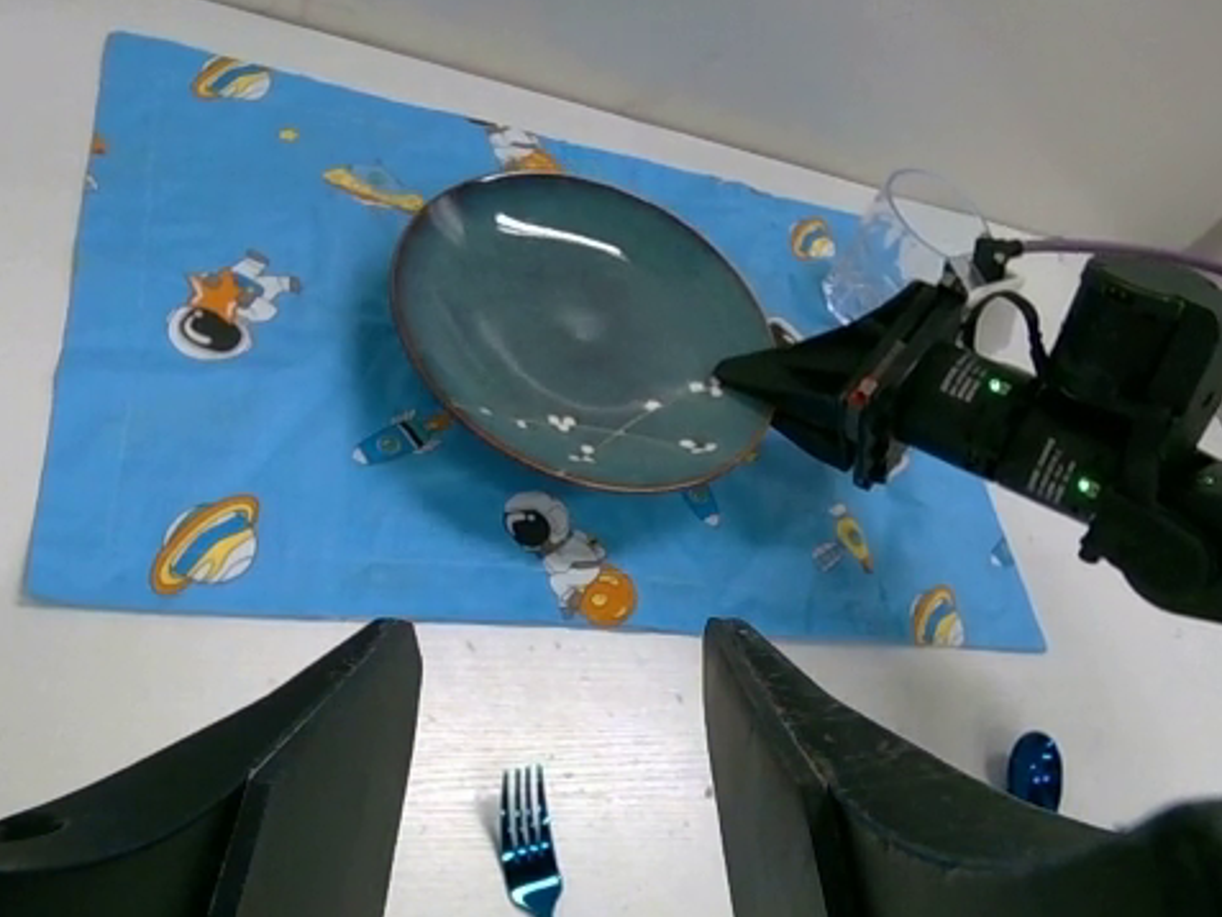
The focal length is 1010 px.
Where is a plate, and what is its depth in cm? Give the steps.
Position in the image: (572, 329)
Opposite edges: (399, 239), (766, 422)
Size in pixels = √((766 − 399)² + (422 − 239)²) = 410 px
Real size ≈ 21.2 cm
Distance from the camera = focal length × real size / size in pixels = 1010 × 21.2 / 410 = 52.2 cm
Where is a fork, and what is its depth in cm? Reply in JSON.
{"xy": [539, 884], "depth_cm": 41.0}
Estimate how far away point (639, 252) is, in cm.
58.6
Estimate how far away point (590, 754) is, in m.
0.454
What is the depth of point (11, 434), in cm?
42.2
